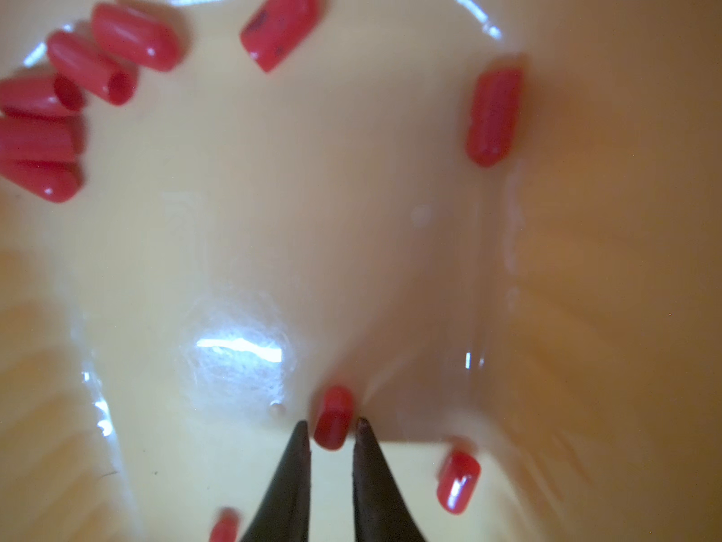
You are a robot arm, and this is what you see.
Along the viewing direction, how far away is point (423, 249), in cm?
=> About 8.4 centimeters from the camera.
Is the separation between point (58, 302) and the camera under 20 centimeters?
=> Yes
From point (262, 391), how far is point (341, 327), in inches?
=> The distance is about 1.4 inches.
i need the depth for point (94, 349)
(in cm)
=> Maybe 9.4 centimeters.
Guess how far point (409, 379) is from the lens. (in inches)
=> Depth: 3.8 inches.
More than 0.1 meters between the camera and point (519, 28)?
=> No
